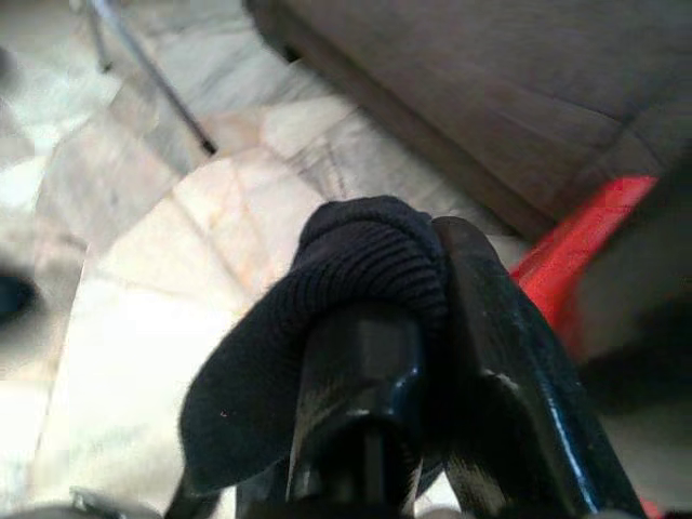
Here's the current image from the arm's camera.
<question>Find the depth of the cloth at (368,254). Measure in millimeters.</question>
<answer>I'd say 60 millimeters.</answer>
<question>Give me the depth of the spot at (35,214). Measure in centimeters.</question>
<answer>The depth is 92.6 centimeters.</answer>
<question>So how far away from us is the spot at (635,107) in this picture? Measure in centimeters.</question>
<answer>Estimated at 49.6 centimeters.</answer>
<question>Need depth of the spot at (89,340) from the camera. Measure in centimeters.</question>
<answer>The depth is 81.0 centimeters.</answer>
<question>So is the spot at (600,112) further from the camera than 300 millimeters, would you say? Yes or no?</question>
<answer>yes</answer>
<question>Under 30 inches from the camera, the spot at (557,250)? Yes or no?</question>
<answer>yes</answer>
